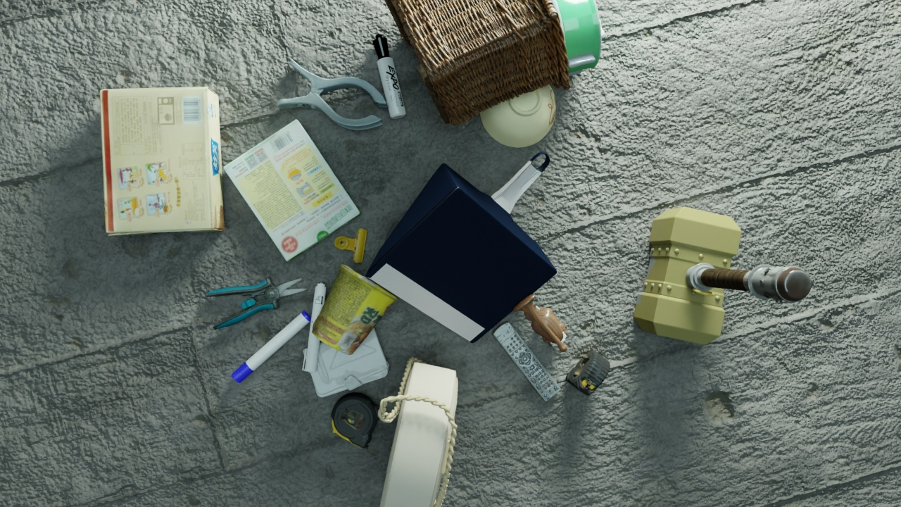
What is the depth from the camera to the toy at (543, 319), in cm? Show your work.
Edges: (520, 302), (567, 350)
Actual size across the line of sight: about 10.1 cm
Apparent size = sqrt((567 - 520)^2 + (350 - 302)^2) = 67 px
Focal length: about 650 px
Distance from the camera = focal length * actual size / apparent size = 650 * 10.1 / 67 = 98.0 cm
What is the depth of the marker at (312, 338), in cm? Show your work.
Edges: (320, 282), (308, 372)
Actual size across the line of sight: about 13.5 cm
Apparent size = sqrt((320 - 308)^2 + (372 - 282)^2) = 91 px
Distance from the camera = focal length * actual size / apparent size = 650 * 13.5 / 91 = 96.4 cm
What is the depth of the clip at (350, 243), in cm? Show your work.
Edges: (360, 228), (359, 263)
Actual size across the line of sight: about 5.4 cm
Apparent size = sqrt((360 - 359)^2 + (263 - 228)^2) = 35 px
Distance from the camera = focal length * actual size / apparent size = 650 * 5.4 / 35 = 100.3 cm
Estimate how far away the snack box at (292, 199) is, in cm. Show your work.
Edges: (258, 142), (323, 238)
Actual size across the line of sight: about 17.2 cm
Apparent size = sqrt((323 - 258)^2 + (238 - 142)^2) = 116 px
Distance from the camera = focal length * actual size / apparent size = 650 * 17.2 / 116 = 96.4 cm
